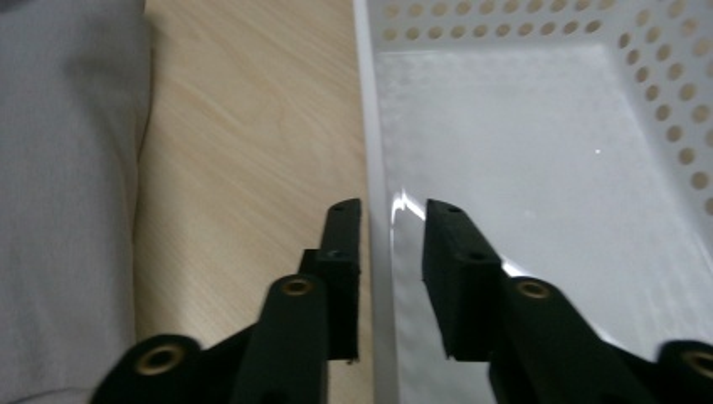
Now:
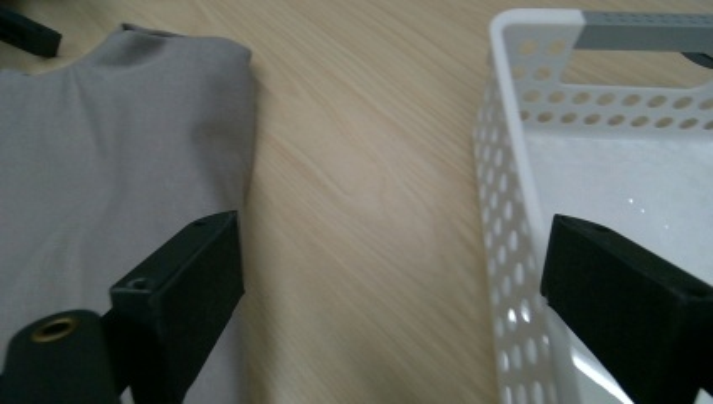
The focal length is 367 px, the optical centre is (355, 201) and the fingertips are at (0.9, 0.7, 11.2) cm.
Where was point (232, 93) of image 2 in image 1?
[119, 35]
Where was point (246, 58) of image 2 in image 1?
[139, 3]
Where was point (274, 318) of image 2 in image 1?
[173, 243]
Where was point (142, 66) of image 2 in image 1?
[16, 12]
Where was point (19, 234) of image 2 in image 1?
out of view
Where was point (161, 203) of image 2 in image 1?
[34, 135]
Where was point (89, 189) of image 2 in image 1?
out of view
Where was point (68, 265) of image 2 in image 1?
out of view
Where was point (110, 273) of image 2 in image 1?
out of view
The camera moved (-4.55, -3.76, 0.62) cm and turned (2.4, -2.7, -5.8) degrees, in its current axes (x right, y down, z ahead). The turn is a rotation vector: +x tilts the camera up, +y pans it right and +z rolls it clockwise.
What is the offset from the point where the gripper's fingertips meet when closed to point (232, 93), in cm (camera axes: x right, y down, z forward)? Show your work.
In image 1: (119, 35)
Lens distortion: small
Corrected for the turn = (119, 35) rotated by (-2.4, 2.7, 5.8) degrees = (163, 36)
Disparity in x = 163 − 232 = -69 px
Pixels from centre = 163 − 355 = -192 px
Depth = (focal length × move right − pixels from centre × move ahead) ÷ disparity = (367 × (-4.55) − (-192) × 0.62) ÷ (-69) = (-1669.85 − (-119.04)) ÷ (-69) = -1550.81 ÷ (-69) = 22.5 cm
Right of the camera = (x − centre x) × depth ÷ focal length = (232 − 355) × 22.5 ÷ 367 = -7.5 cm
Down from the camera = (y − centre y) × depth ÷ focal length = (93 − 201) × 22.5 ÷ 367 = -6.6 cm
From the fingertips = (right, down, depth) − fingertips = (-7.5, -6.6, 22.5) − (0.9, 0.7, 11.2) = (-8.4, -7.3, 11.3) cm
Would closing now pinch that exact spot? no
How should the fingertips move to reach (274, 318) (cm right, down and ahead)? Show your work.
In image 1: (173, 243)
Lens distortion: small
Corrected for the turn = (173, 243) rotated by (-2.4, 2.7, 5.8) degrees = (189, 240)
Disparity in x = 189 − 274 = -85 px
Pixels from centre = 189 − 355 = -166 px
Depth = (focal length × move right − pixels from centre × move ahead) ÷ disparity = (367 × (-4.55) − (-166) × 0.62) ÷ (-85) = (-1669.85 − (-102.92)) ÷ (-85) = -1566.93 ÷ (-85) = 18.4 cm
Right of the camera = (x − centre x) × depth ÷ focal length = (274 − 355) × 18.4 ÷ 367 = -4.1 cm
Down from the camera = (y − centre y) × depth ÷ focal length = (318 − 201) × 18.4 ÷ 367 = 5.9 cm
From the fingertips = (right, down, depth) − fingertips = (-4.1, 5.9, 18.4) − (0.9, 0.7, 11.2) = (-5.0, 5.2, 7.2) cm
Would closing now pinch that exact spot? no
